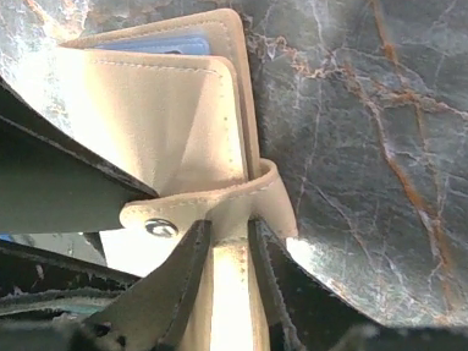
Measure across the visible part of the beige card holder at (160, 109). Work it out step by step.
True span ~ 4.8 cm
Edge pixels: (120, 223), (280, 179)
Span in pixels = sqrt((280 - 120)**2 + (223 - 179)**2) = 166 px
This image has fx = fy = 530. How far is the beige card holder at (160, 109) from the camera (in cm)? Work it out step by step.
Depth = focal length * true span / span in pixels = 530 * 4.8 / 166 = 15.3 cm
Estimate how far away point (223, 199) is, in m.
0.144
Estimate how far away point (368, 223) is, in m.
0.133
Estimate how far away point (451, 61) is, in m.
0.107
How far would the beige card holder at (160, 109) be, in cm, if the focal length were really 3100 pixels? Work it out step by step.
Depth = focal length * true span / span in pixels = 3100 * 4.8 / 166 = 89.6 cm
